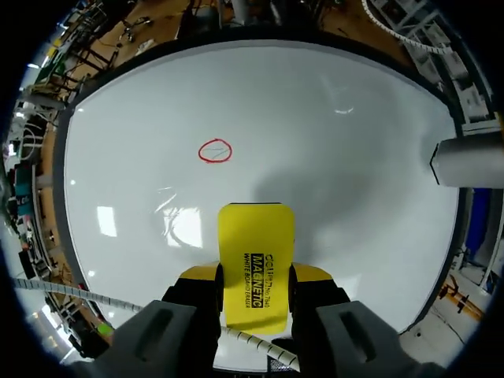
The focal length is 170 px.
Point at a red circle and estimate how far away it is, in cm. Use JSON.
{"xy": [215, 151], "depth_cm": 16.1}
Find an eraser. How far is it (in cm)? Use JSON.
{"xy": [253, 264], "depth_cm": 9.5}
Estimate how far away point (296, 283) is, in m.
0.077
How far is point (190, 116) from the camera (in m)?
0.158
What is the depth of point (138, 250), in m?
0.176
